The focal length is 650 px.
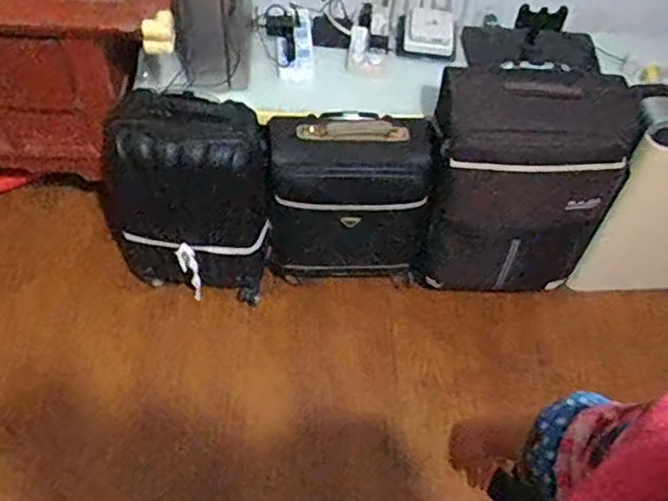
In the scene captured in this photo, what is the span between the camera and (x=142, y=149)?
1.545 meters

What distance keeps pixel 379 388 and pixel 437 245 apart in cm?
44.0

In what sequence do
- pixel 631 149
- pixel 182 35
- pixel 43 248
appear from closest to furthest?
pixel 631 149 → pixel 182 35 → pixel 43 248

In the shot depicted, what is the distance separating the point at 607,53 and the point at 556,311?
2.639 ft

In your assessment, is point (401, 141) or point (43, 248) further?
point (43, 248)

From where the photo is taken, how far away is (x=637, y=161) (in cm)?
146.9

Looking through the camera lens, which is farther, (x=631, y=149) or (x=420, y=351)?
(x=420, y=351)

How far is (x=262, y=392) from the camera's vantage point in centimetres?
182.0

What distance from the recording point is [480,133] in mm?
1507

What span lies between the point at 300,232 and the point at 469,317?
556mm

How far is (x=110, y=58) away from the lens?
1.557m

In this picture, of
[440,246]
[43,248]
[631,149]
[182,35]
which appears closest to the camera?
[631,149]

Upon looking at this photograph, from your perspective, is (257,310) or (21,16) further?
(257,310)

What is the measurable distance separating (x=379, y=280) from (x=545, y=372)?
0.547 meters

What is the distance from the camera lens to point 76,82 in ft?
5.236

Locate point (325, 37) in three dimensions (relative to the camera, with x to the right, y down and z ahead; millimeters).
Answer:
(-23, -616, 1871)

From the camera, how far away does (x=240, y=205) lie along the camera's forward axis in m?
1.714

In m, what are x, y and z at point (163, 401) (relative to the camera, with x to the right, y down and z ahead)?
(-0.452, 0.400, 1.725)

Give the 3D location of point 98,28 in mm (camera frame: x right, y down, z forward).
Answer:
(-532, -502, 1475)

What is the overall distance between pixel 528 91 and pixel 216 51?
78.6 centimetres

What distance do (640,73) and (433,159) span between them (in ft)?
2.665

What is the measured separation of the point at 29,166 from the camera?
1.767 meters

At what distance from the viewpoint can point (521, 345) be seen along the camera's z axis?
185.0cm
